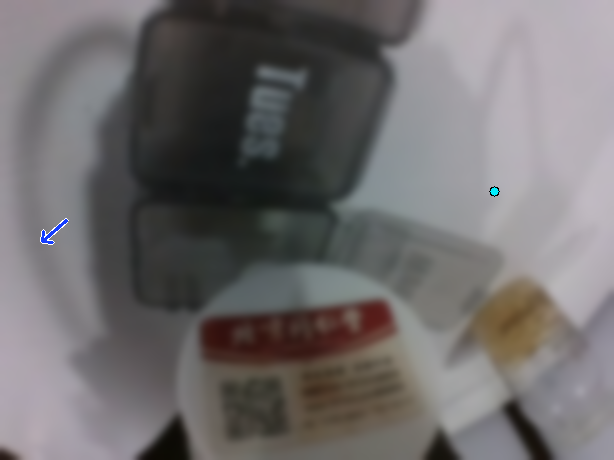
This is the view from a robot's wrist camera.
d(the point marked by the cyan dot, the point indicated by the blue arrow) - 5.6 inches.
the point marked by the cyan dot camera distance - 4.0 inches.
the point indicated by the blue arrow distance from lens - 2.6 inches.
